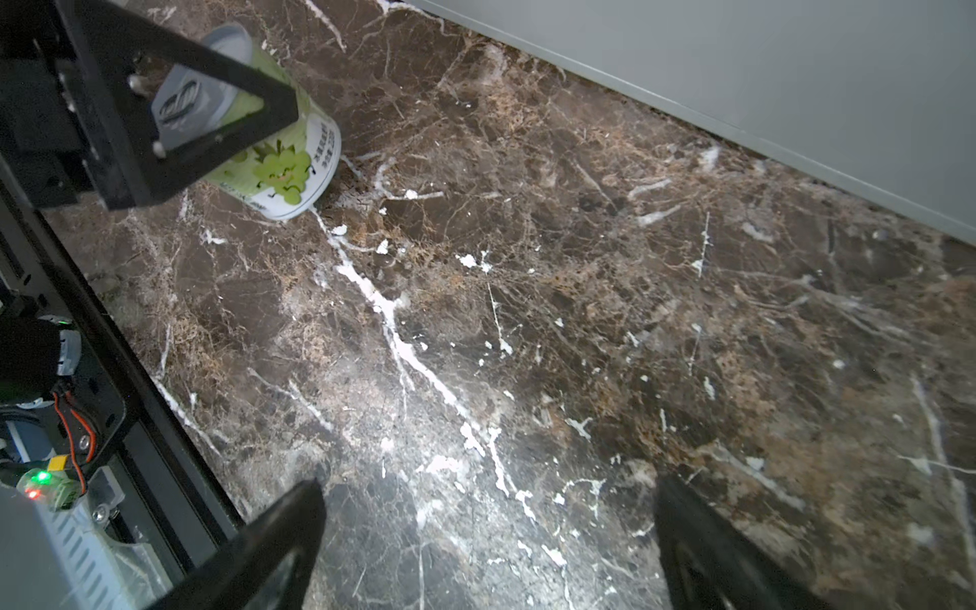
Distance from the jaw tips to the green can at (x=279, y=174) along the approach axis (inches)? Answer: 5.3 inches.
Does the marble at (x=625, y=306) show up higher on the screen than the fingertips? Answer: Yes.
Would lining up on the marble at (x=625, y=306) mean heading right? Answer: Yes.
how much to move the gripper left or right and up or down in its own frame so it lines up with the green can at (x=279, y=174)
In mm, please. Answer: Left by 110 millimeters and up by 61 millimeters.
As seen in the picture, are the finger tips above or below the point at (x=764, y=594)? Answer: Above.
